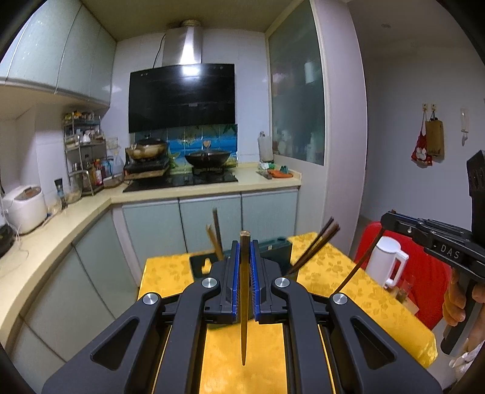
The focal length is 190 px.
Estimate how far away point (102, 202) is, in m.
0.83
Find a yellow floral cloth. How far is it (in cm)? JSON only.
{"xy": [261, 352], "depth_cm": 27.9}
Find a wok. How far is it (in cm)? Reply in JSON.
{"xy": [208, 158], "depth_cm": 112.0}
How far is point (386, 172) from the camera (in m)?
1.70
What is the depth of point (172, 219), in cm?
104.7
